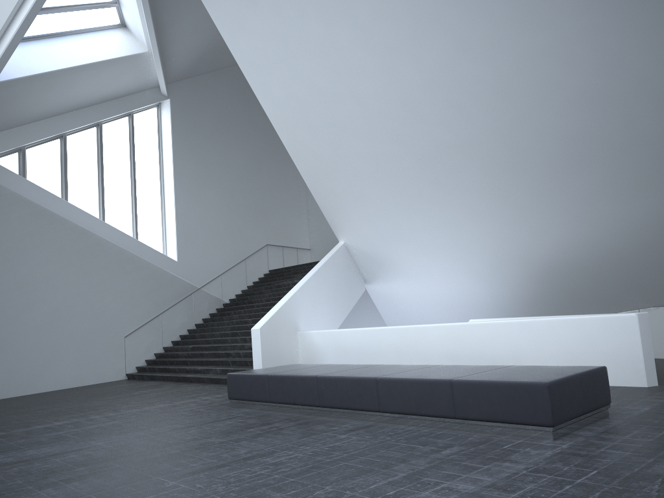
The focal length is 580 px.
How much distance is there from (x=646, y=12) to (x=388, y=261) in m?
10.9

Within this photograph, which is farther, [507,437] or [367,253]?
[367,253]

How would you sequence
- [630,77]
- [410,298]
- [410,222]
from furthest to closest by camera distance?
[410,298], [410,222], [630,77]

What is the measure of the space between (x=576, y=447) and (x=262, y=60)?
10459mm

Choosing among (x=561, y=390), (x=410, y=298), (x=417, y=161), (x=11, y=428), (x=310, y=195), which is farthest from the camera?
(x=310, y=195)

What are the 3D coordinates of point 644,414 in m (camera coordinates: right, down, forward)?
(3.59, 1.89, 6.60)

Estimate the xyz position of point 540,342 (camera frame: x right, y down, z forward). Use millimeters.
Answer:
(3519, 1582, 9706)

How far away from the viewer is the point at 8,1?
11569 mm

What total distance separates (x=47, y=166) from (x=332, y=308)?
9277 mm

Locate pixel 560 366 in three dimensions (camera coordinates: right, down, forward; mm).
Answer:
(2775, 1429, 6982)

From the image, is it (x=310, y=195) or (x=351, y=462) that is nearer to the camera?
(x=351, y=462)

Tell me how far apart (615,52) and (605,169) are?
7.88 ft

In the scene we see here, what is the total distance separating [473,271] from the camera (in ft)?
49.8

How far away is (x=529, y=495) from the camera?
162 inches

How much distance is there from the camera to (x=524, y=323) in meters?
9.94

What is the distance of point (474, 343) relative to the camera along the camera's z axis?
10648 millimetres

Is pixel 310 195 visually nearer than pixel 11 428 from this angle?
No

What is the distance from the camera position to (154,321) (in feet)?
61.3

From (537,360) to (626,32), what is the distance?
5215mm

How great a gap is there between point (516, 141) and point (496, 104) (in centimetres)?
89

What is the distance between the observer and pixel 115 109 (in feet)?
60.4

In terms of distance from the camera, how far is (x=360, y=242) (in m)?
17.6

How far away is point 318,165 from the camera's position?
1530 cm
